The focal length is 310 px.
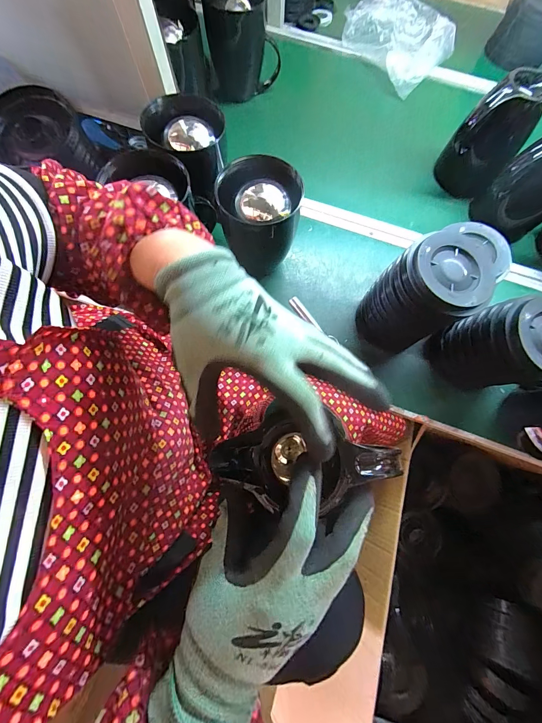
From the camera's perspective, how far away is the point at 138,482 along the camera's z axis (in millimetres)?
298

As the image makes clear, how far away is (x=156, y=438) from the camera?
0.329 meters

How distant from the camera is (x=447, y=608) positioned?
65.6cm

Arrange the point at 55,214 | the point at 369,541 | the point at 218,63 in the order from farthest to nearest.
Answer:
the point at 218,63 > the point at 369,541 > the point at 55,214

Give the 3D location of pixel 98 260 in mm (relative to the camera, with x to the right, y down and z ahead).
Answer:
(-141, -86, 244)

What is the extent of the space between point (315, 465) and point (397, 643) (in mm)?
711

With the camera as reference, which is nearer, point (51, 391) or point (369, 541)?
point (51, 391)

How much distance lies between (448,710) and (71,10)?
132.0 centimetres

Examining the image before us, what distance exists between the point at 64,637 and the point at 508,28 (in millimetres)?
1410

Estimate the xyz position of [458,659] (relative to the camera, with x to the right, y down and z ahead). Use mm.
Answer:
(346, 535, 617)

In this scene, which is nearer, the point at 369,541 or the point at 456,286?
the point at 456,286

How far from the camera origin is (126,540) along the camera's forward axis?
28.5cm

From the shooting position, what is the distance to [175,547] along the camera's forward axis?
0.381 m

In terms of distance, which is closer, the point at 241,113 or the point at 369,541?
the point at 369,541

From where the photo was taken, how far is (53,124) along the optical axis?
450mm

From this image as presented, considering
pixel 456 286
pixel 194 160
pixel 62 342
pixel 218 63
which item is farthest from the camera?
pixel 218 63

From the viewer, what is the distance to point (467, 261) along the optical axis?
1.284 feet

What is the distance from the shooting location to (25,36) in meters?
0.478

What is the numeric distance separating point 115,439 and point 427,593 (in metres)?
0.751

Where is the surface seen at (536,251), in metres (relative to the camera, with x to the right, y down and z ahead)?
(0.587, -0.252, 0.638)

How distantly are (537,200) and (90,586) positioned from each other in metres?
0.845

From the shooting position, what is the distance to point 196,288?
204mm

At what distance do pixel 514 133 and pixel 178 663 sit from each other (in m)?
0.876
